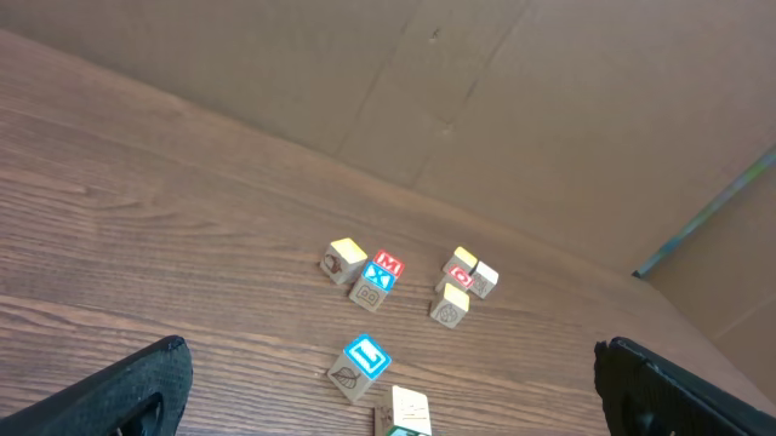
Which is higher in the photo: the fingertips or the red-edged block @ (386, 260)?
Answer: the red-edged block @ (386, 260)
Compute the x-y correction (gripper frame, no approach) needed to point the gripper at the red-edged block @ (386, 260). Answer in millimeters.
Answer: left by 3 millimeters, down by 144 millimeters
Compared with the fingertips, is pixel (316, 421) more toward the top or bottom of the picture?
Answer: bottom
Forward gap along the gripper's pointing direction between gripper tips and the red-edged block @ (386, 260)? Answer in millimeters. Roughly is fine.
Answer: 273 millimeters
